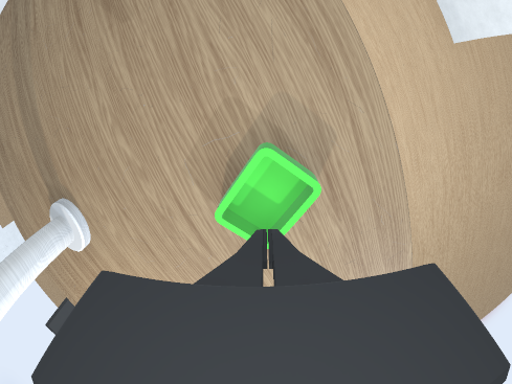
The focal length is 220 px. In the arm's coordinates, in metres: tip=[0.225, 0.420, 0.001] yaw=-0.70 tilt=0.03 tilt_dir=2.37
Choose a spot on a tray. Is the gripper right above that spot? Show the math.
Tray: at (267, 194)
Where the gripper would land: (269, 181)
Error right in the image ≈ -0.002 m
Error up in the image ≈ -0.013 m
Image right, in the arm's axes = (cos(yaw), sin(yaw)) = (cos(-0.70), sin(-0.70)) = (0.765, -0.644)
Image up, in the arm's axes = (-sin(yaw), cos(yaw)) = (0.644, 0.765)
Move = error right × image right + error up × image up = -0.002 × (0.765, -0.644) + (-0.013) × (0.644, 0.765) = (-0.010, -0.009) m
Goal = tip + move = (0.225, 0.420) + (-0.010, -0.009) = (0.215, 0.411) m
Distance to move = √((-0.010)² + (-0.009)²) = 0.013 m
Lined up (within 0.02 m)? 0.013 < 0.02, so yes
